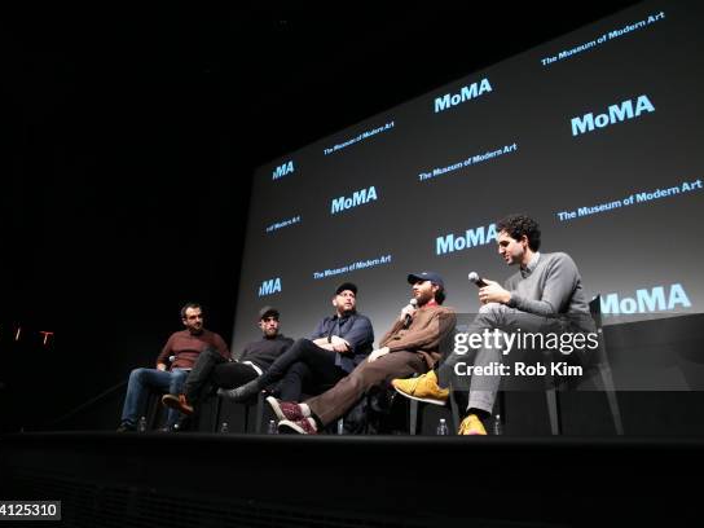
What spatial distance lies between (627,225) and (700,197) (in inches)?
13.7

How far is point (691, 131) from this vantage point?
8.69 feet

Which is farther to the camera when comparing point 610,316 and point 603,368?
point 610,316

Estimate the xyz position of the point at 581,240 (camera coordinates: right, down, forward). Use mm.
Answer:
(1243, -129, 2871)

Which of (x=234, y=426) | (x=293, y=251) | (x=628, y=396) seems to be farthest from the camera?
(x=293, y=251)

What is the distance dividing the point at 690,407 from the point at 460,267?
145 cm

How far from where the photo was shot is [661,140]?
8.96 ft

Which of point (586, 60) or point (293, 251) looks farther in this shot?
point (293, 251)

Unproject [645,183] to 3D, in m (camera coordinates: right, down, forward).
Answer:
(1.51, -0.42, 2.73)

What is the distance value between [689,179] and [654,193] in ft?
0.54

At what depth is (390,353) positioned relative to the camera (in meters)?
2.35

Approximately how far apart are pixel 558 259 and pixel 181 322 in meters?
3.75

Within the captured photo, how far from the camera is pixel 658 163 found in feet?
8.90

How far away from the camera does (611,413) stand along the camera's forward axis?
2000 millimetres

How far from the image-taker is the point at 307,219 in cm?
448

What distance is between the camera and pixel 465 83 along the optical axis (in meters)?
3.79

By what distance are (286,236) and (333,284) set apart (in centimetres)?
80

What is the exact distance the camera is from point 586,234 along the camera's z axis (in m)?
2.86

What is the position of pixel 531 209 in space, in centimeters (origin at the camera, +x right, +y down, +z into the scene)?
(105, -32, 313)

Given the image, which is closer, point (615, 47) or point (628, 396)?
point (628, 396)

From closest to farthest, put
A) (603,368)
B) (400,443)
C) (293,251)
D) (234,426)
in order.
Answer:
(400,443) < (603,368) < (234,426) < (293,251)

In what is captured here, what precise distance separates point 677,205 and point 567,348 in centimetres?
139

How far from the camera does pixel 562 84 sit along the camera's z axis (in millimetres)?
3230
